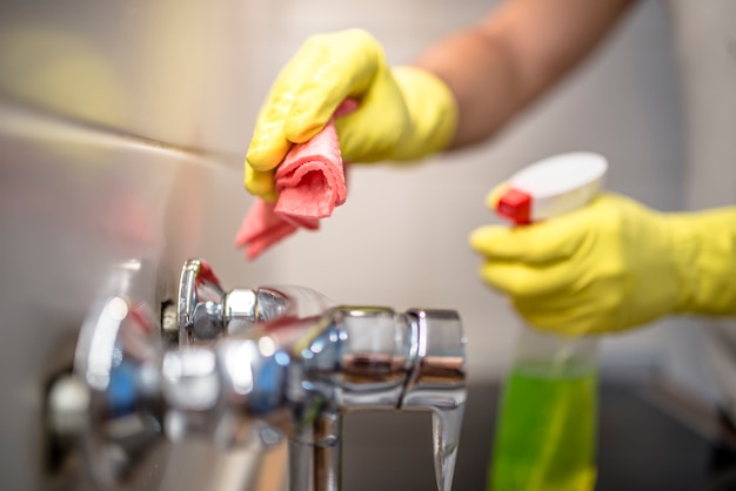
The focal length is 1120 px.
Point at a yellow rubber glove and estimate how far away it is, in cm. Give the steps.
Pixel: (361, 133)
Edges: (258, 121), (450, 93)
Size in pixels = sqrt((450 - 258)^2 + (121 - 93)^2) = 194 px
True size ≈ 17.7 cm
Depth = focal length * true size / size in pixels = 1120 * 17.7 / 194 = 102.2 cm
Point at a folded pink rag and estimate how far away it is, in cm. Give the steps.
Pixel: (299, 190)
Edges: (247, 257), (356, 102)
Size in pixels = sqrt((356 - 247)^2 + (257 - 102)^2) = 189 px
True size ≈ 14.7 cm
Depth = focal length * true size / size in pixels = 1120 * 14.7 / 189 = 87.1 cm
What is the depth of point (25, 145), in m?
0.649
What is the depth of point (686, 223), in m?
1.357
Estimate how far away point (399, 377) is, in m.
0.715
